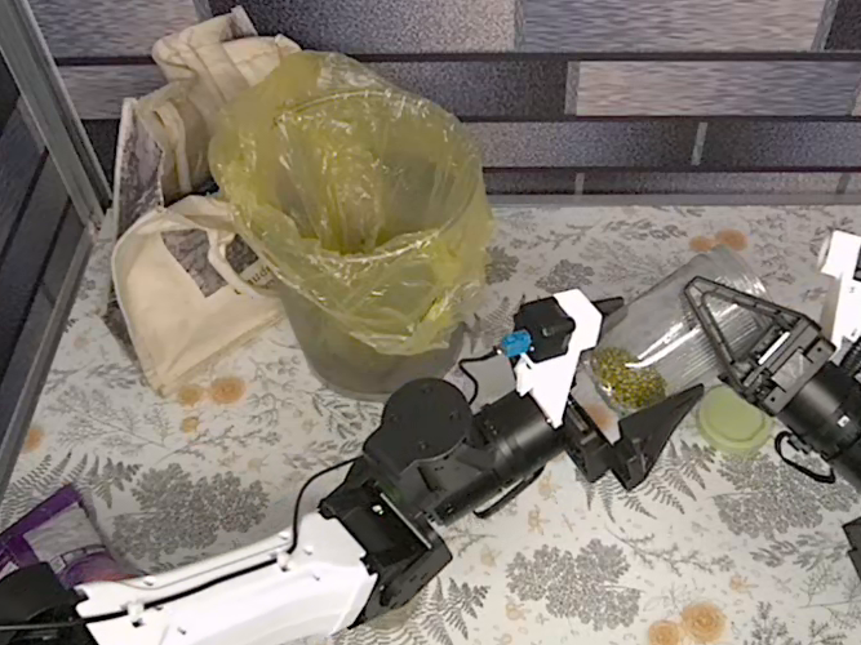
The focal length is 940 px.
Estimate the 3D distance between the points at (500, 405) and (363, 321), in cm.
27.3
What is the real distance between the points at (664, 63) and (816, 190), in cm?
31.8
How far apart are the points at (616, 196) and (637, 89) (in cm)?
17.2
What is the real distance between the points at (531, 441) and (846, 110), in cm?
74.3
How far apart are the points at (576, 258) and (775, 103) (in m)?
0.31
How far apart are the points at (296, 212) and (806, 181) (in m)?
0.69
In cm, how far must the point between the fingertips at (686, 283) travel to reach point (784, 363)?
9.7
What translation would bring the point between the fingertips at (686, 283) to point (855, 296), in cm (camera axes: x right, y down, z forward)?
11.6, 0.9, -1.9
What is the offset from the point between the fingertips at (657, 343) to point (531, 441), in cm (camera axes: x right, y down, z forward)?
-9.6, 6.5, -5.0
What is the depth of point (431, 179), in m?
0.99
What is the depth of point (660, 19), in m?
1.08
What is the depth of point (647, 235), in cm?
120.5
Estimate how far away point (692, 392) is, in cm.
65.7
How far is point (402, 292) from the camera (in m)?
0.86
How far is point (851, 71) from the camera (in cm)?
112.9
